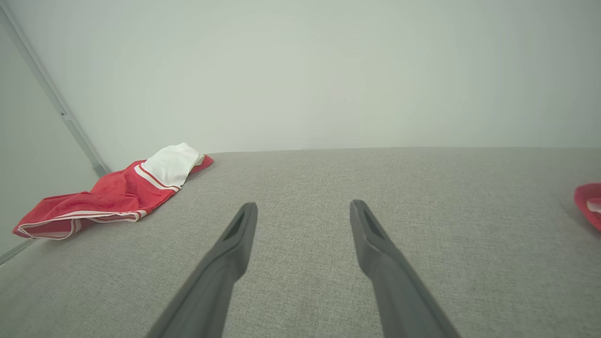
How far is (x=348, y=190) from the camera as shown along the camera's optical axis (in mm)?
293

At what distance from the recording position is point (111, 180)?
1.293ft

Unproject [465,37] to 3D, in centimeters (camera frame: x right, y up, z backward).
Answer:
(30.5, 28.0, -41.4)

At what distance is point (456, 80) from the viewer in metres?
0.452

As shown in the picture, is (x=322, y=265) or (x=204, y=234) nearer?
(x=322, y=265)

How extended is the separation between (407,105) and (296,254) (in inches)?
17.91

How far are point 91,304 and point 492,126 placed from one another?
69.8cm

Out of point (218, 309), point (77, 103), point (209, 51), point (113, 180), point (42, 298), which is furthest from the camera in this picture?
point (77, 103)

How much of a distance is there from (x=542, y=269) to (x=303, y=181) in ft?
0.836

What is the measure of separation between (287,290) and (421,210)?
0.159 meters

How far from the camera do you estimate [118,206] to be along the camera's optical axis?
0.343m

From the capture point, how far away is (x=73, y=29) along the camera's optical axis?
0.763 metres

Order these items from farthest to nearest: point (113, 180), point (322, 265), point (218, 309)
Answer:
1. point (113, 180)
2. point (322, 265)
3. point (218, 309)

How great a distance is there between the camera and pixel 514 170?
0.275m

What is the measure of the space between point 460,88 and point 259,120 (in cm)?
50.1

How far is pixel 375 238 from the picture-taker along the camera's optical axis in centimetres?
8.1

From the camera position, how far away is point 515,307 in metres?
0.148

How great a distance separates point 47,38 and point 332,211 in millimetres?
1322

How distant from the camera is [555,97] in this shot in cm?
39.8

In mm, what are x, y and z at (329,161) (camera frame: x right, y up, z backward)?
(49, 46, -388)

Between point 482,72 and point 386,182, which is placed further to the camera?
point 482,72

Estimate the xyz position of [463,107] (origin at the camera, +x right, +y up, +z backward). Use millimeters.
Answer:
(338, 168, -471)

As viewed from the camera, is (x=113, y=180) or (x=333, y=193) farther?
(x=113, y=180)
